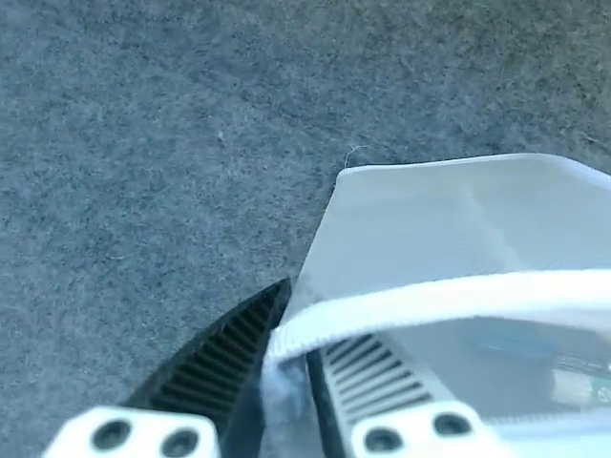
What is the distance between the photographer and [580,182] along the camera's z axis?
9.80 inches

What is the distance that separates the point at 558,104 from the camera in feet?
0.82

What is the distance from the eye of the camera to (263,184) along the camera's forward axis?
24.8cm

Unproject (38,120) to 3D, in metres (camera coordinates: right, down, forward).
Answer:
(-0.153, -0.062, 0.246)

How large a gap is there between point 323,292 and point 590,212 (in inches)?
6.33

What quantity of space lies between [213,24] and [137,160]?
3.53 inches

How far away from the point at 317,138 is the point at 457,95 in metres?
0.09

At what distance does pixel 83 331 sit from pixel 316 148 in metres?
0.17

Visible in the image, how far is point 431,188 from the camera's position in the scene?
24.3 cm

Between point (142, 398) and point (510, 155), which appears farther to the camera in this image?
point (510, 155)

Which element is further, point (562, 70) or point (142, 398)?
point (562, 70)

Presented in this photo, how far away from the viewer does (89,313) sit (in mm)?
246

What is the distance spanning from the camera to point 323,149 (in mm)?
249

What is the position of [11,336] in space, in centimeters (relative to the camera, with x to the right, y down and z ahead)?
(-16.7, 6.0, 24.5)

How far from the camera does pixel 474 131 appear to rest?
0.25m

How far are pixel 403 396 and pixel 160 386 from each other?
0.05 meters

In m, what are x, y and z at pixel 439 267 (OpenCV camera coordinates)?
(0.074, 0.021, 0.238)

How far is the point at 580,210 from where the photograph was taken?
9.78 inches

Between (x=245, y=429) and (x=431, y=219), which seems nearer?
(x=245, y=429)

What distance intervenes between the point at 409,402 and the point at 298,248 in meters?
0.17

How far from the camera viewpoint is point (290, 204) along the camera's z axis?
249 mm
